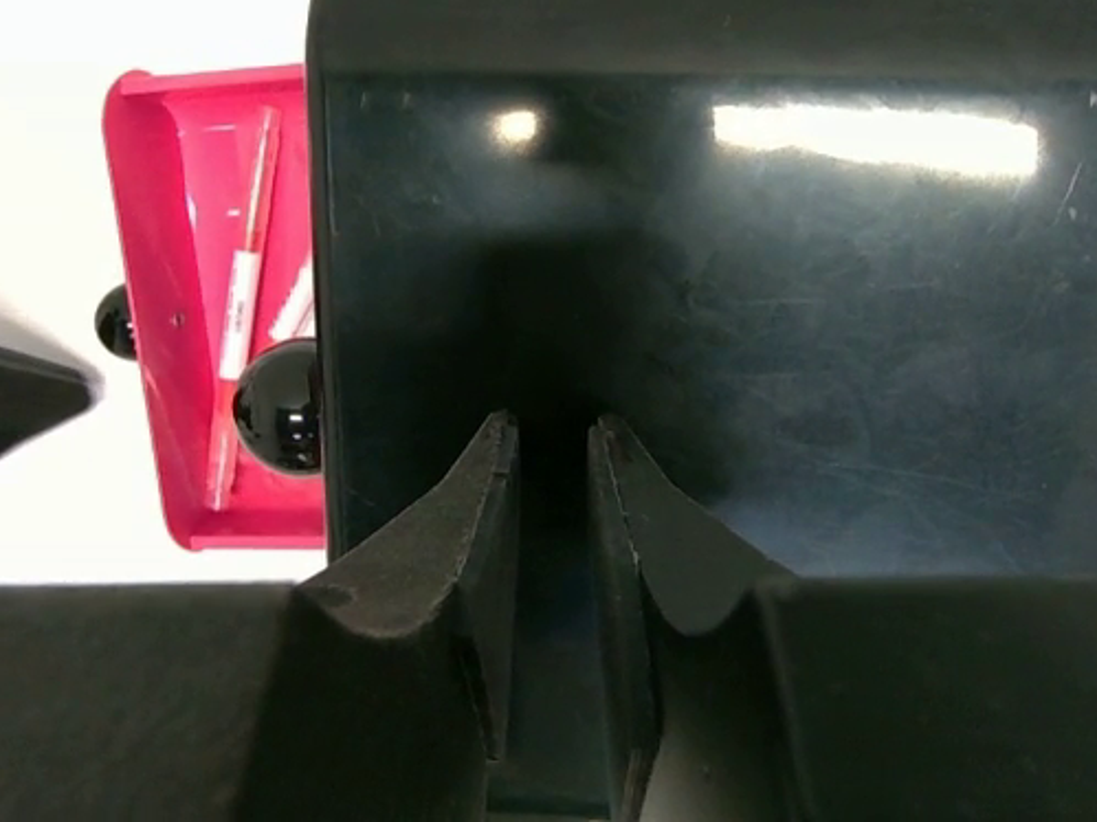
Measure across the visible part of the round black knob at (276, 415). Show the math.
Real span ~ 2.6 cm
Opposite edges: (276, 346), (276, 471)
Span in pixels = 471 - 346 = 125 px
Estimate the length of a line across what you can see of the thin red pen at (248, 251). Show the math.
Real span ~ 15.4 cm
Opposite edges: (213, 508), (268, 108)
Span in pixels = sqrt((268 - 213)**2 + (508 - 108)**2) = 404 px
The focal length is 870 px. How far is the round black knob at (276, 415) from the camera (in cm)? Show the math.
Distance = focal length * real span / span in pixels = 870 * 2.6 / 125 = 18.1 cm
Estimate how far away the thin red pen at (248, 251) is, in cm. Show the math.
Distance = focal length * real span / span in pixels = 870 * 15.4 / 404 = 33.2 cm
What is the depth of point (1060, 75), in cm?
13.7
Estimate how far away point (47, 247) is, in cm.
33.6
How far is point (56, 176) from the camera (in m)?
0.330
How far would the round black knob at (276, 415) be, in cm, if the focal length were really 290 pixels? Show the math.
Distance = focal length * real span / span in pixels = 290 * 2.6 / 125 = 6.0 cm
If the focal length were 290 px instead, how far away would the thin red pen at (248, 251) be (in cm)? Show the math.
Distance = focal length * real span / span in pixels = 290 * 15.4 / 404 = 11.1 cm
